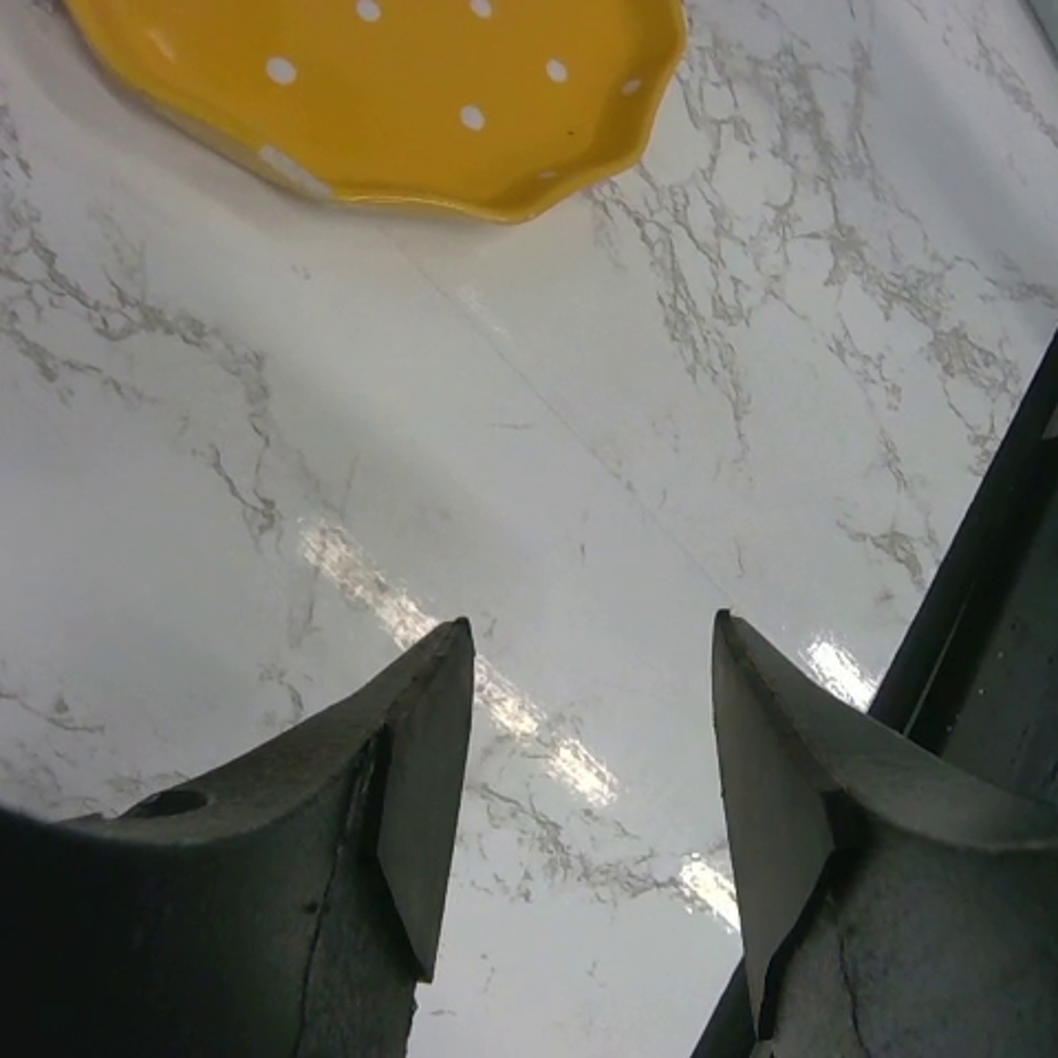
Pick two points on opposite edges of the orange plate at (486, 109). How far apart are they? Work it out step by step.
Real span ~ 13.9 cm
Edges: (164, 111), (655, 111)
Span in the image = 655 - 164 = 491 px
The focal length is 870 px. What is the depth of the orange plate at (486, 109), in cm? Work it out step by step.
Distance = focal length * real span / span in the image = 870 * 13.9 / 491 = 24.6 cm
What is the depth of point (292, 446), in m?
0.221
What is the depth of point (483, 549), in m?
0.245
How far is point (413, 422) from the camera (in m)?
0.239
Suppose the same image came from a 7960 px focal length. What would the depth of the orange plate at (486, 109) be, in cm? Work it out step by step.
Distance = focal length * real span / span in the image = 7960 * 13.9 / 491 = 225.3 cm
